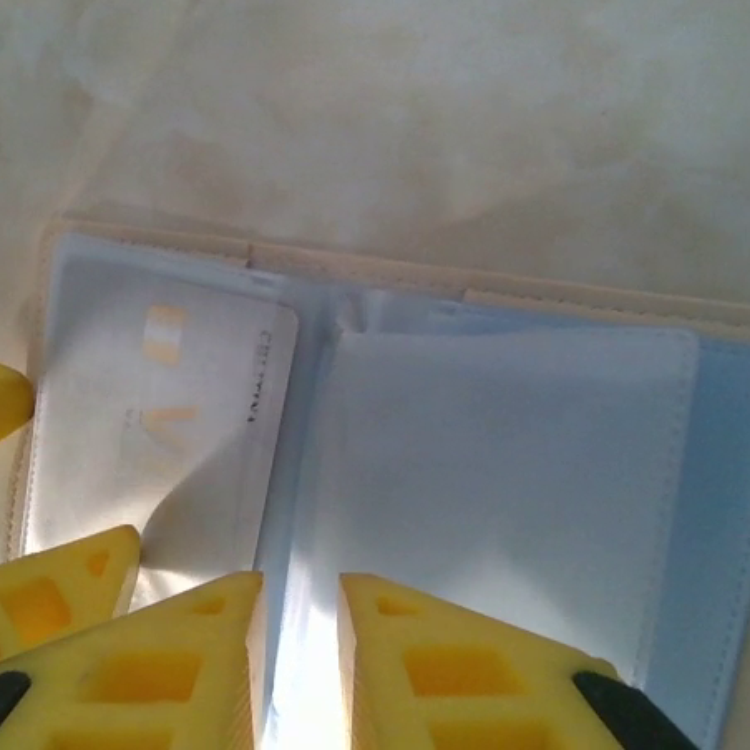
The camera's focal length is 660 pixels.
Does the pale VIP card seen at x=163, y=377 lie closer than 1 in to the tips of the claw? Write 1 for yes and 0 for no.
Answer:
0
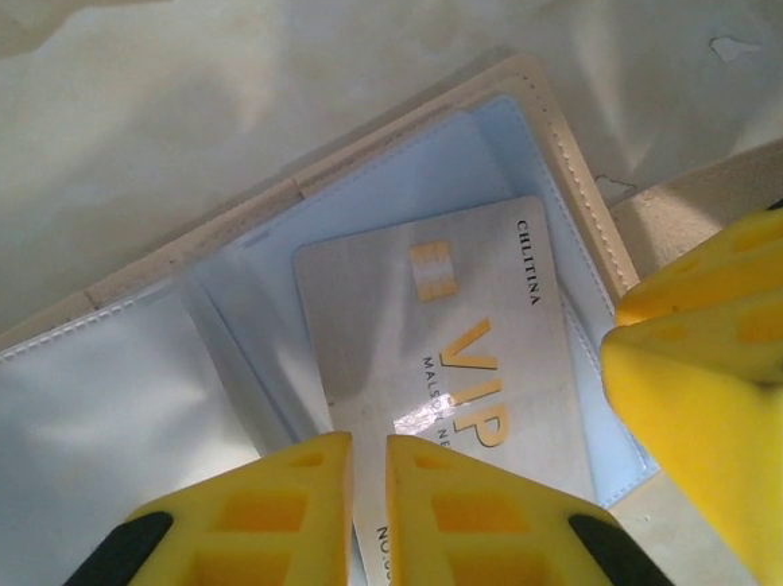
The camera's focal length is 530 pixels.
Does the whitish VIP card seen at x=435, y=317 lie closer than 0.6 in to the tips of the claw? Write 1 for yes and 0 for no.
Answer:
0
